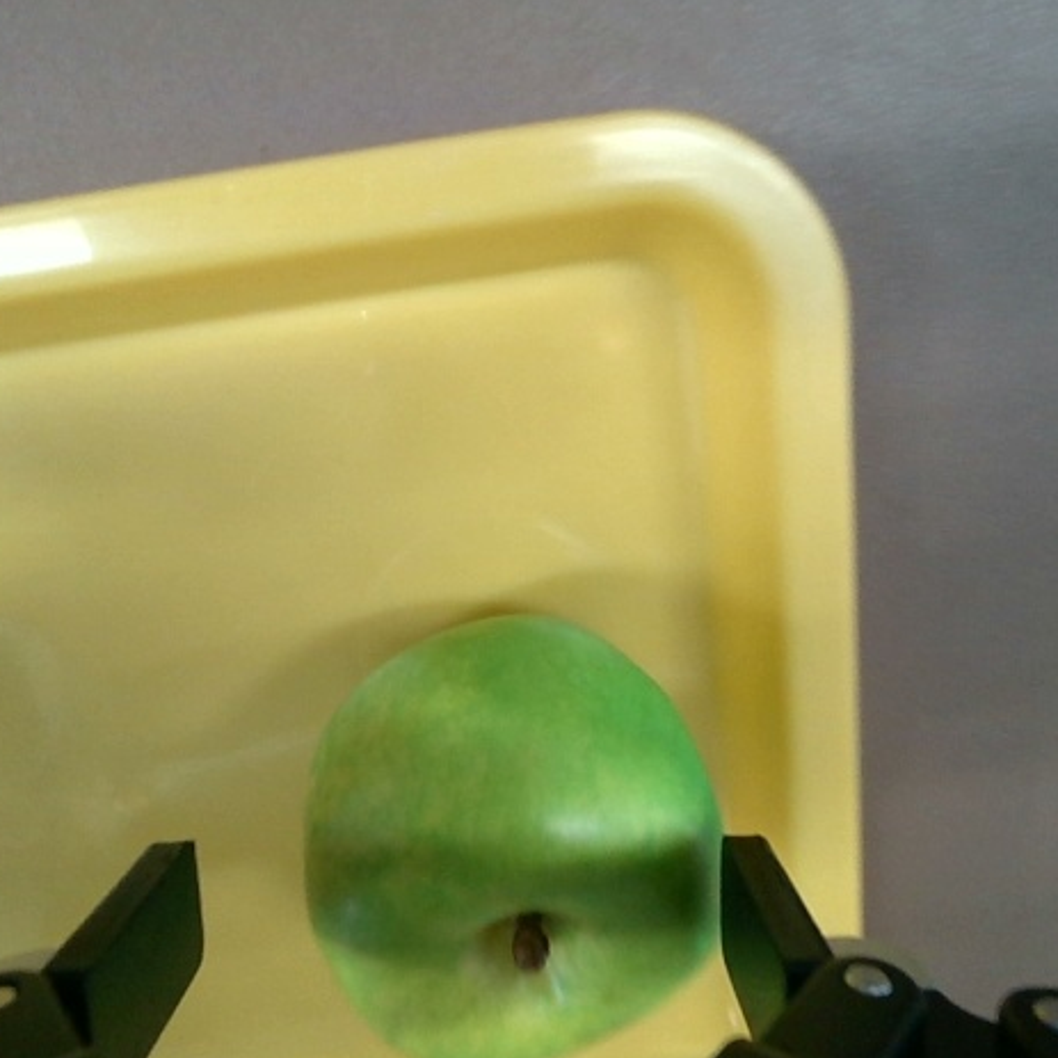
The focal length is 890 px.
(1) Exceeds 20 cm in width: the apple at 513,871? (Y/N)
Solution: N
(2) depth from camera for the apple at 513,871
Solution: 13.6 cm
